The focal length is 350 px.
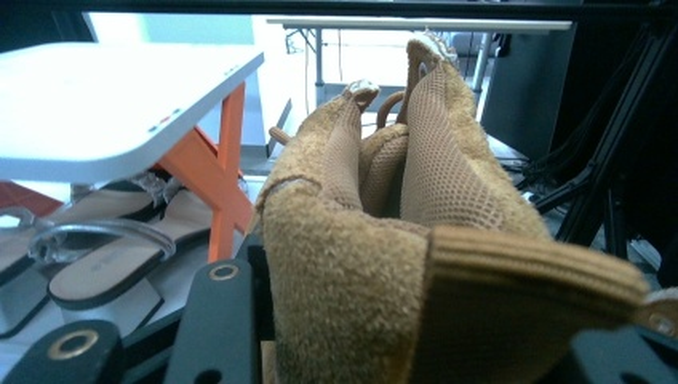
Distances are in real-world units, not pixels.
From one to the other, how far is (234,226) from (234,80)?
11.8cm

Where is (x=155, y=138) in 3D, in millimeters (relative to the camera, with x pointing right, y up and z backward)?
(-90, 26, -172)

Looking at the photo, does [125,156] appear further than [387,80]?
No

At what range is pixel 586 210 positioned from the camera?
113.4 centimetres

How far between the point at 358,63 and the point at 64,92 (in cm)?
166.3

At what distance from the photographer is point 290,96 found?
7.341ft

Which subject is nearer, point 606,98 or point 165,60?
point 165,60

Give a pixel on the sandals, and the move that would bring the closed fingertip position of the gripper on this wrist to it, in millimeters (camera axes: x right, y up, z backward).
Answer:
(103,256), offset (-184, -42, -145)

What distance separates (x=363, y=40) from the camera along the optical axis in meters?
1.68

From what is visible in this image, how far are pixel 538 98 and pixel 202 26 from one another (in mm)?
1459

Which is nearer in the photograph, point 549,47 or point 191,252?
point 191,252

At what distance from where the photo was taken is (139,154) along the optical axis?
0.16 metres

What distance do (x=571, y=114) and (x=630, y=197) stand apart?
1.186 feet

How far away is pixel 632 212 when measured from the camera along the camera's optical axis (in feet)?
3.71

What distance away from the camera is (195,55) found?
32.6 cm

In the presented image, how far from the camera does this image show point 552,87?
4.363ft

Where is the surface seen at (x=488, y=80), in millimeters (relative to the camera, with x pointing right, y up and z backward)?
(767, 565, -1767)

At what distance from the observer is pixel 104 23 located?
58.03 inches
